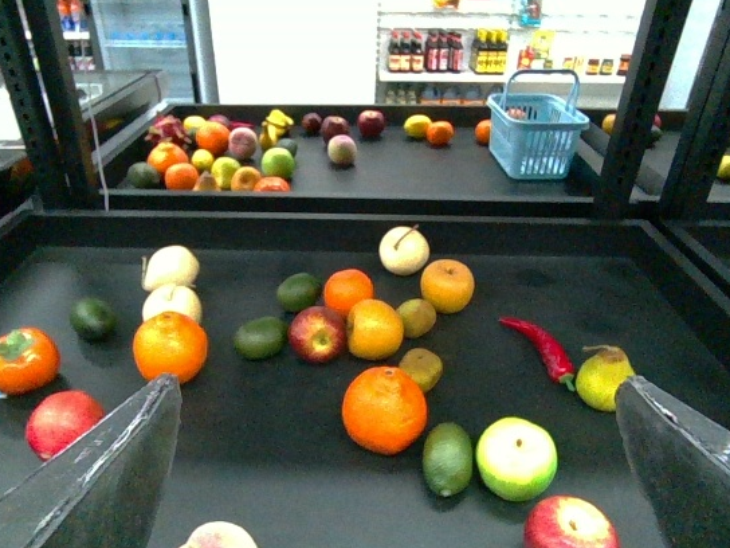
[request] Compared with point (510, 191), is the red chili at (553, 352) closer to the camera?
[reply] yes
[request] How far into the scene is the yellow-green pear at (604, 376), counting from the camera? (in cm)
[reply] 65.5 cm
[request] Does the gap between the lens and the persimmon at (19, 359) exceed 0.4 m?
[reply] yes
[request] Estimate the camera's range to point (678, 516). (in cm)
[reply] 8.5 cm
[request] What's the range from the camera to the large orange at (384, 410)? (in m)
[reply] 0.587 m
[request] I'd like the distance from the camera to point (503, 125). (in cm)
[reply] 135.8 cm
